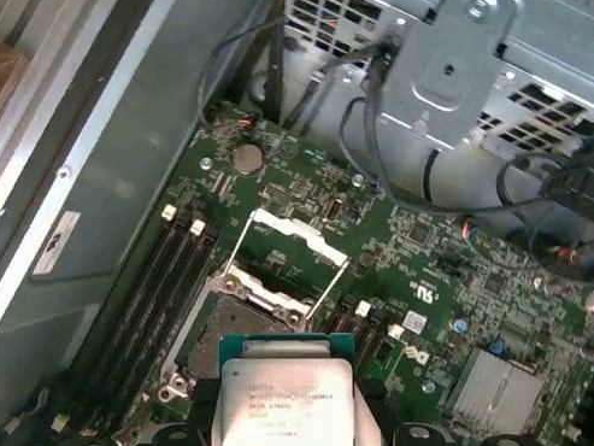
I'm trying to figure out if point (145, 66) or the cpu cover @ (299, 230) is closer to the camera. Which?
point (145, 66)
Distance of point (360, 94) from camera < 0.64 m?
yes
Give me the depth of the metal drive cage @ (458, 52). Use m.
~0.24 m
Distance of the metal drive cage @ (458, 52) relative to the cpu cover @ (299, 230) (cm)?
~14 cm
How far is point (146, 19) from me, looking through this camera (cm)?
~17 cm
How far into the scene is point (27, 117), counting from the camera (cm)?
~33 cm
